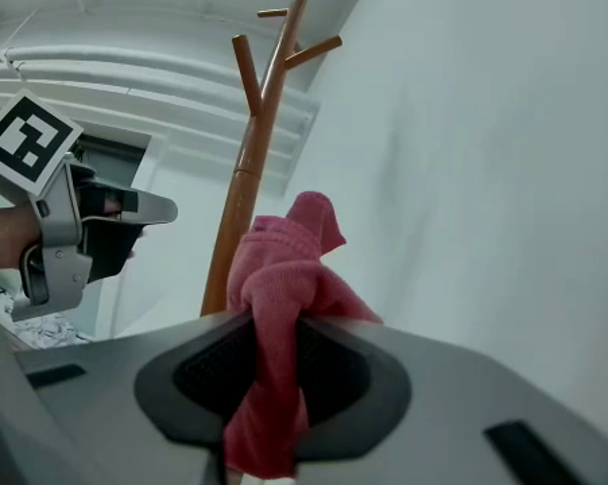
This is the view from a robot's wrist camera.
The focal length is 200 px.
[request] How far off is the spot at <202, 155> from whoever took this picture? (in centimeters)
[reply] 119.7 centimeters
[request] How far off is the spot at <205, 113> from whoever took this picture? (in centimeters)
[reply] 91.3 centimeters
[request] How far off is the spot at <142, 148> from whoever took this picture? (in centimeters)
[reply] 104.6 centimeters
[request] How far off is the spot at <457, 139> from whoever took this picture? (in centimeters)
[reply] 27.6 centimeters
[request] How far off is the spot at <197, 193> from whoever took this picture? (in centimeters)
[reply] 116.4 centimeters
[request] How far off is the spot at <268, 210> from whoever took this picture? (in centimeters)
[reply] 135.0 centimeters
